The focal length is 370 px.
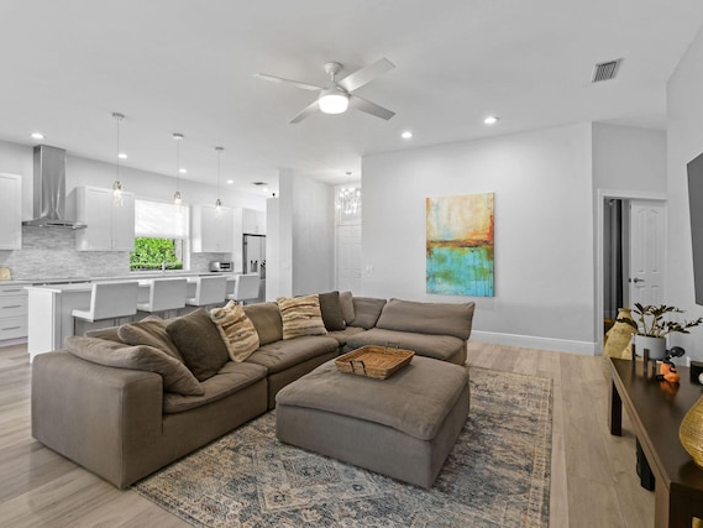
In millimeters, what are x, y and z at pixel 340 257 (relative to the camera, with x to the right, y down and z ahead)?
(-243, -133, 7926)

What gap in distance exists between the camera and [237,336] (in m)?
3.02

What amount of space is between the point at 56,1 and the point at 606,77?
14.4 ft

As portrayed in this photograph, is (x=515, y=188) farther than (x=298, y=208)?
No

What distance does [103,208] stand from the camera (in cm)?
614

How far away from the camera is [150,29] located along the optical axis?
2.70m

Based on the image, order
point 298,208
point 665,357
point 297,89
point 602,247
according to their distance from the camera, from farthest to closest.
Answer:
point 298,208
point 602,247
point 297,89
point 665,357

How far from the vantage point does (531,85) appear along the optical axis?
3.65 metres

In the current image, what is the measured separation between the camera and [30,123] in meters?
4.59

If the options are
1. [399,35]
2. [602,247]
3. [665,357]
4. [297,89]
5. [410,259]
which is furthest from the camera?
[410,259]

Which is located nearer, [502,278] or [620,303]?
[502,278]

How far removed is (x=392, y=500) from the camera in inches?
74.3

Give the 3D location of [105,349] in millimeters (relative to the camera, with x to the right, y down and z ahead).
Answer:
(-1445, 500, 2166)

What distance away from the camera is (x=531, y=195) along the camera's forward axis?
4.94 metres

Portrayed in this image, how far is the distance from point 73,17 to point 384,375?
10.7 ft

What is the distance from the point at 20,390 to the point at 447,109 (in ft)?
16.8

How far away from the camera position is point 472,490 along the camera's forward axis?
1.97 m

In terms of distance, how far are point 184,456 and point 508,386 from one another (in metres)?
2.78

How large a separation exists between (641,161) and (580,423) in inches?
146

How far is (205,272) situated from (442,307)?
5829 mm

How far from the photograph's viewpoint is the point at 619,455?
2.34m

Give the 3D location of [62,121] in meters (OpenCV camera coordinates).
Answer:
(-3.57, -1.75, 4.54)

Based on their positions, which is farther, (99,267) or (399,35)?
(99,267)
